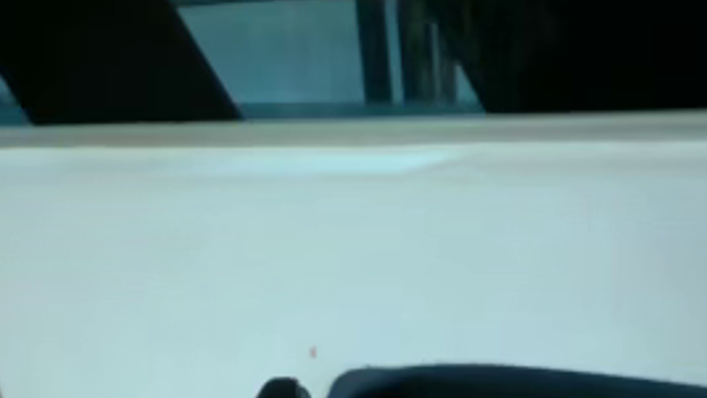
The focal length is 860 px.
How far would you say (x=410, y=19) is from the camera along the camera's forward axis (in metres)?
0.680

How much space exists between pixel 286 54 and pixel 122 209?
0.213 m

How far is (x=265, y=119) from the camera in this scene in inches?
29.34

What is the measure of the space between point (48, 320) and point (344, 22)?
43.1 centimetres

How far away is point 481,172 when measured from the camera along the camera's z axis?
27.40 inches

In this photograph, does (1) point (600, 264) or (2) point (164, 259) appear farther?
(2) point (164, 259)

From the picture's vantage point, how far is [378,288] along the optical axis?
767 millimetres

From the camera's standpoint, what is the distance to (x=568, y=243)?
710 millimetres

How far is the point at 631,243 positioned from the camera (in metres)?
0.700

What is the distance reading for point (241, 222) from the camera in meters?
0.761

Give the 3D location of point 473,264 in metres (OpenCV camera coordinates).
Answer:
(0.100, 0.054, 0.737)

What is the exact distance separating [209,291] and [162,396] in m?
0.146

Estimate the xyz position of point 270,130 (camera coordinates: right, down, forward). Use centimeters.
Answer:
(-7.3, -6.0, 73.9)

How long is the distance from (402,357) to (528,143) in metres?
0.236

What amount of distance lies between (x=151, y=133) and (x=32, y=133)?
0.394 feet

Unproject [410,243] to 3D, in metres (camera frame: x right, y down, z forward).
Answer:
(0.047, 0.037, 0.739)

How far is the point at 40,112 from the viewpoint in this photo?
78.2 centimetres

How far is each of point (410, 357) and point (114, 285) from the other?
28.6 cm

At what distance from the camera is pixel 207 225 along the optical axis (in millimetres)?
770
